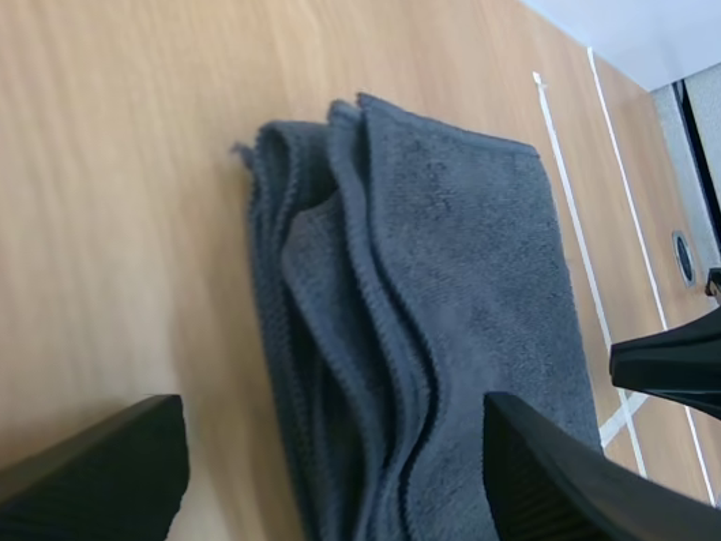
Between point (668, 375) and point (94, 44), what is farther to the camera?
point (668, 375)

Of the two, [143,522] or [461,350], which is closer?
[143,522]

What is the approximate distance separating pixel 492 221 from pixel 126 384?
0.133m

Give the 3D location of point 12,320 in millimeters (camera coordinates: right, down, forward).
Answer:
(-65, 9, 102)

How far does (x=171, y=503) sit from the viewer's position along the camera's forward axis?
111 mm

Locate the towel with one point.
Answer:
[421, 353]

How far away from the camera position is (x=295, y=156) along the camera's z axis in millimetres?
150

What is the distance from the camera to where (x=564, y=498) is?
2.82 inches

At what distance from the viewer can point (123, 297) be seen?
118 mm

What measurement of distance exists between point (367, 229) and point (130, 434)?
77 millimetres

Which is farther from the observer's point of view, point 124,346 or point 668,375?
point 668,375

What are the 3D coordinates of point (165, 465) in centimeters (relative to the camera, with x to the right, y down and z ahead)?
(-3.9, 3.9, 10.7)

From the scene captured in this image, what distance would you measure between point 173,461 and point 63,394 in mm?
25

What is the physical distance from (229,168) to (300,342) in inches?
1.98

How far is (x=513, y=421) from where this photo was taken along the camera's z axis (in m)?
0.096

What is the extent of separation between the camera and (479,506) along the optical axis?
15.7 cm

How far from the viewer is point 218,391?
0.432ft

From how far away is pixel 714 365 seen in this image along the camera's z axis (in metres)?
0.263
